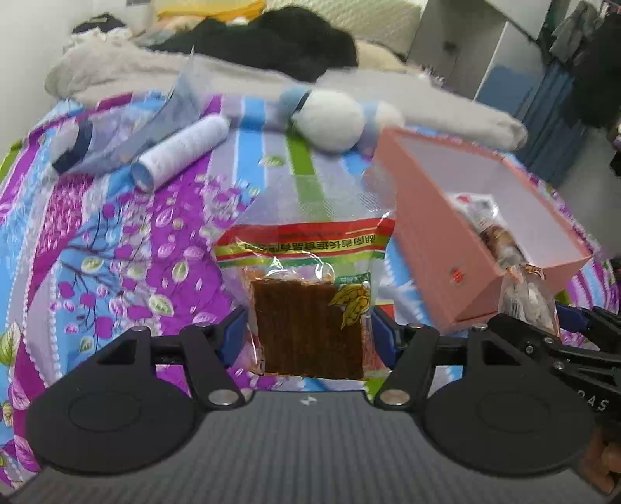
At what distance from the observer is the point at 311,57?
793mm

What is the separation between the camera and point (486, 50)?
1454mm

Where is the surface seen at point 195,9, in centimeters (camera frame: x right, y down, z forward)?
(-67.0, -136.0, 116.9)

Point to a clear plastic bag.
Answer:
(132,128)

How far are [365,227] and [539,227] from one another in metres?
0.538

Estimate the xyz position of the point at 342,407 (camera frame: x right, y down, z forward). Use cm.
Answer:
(0.7, 3.6, 5.7)

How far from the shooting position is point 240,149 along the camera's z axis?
1.628ft

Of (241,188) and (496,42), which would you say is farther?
(496,42)

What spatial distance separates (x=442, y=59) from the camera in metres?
1.815

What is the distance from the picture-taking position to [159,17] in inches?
43.89

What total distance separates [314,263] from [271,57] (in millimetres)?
759

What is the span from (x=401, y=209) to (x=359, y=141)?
0.748 feet

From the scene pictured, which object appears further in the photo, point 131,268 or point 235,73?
point 235,73

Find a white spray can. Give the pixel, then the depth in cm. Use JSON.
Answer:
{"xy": [183, 151], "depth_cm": 40.0}

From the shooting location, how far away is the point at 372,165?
478 mm

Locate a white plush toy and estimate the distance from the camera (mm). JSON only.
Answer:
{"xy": [330, 120], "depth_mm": 506}

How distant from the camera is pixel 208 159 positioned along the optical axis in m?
0.462

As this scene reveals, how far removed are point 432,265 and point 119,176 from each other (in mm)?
450

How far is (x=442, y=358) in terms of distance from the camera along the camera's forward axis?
3.46 inches

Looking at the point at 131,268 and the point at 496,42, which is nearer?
the point at 131,268
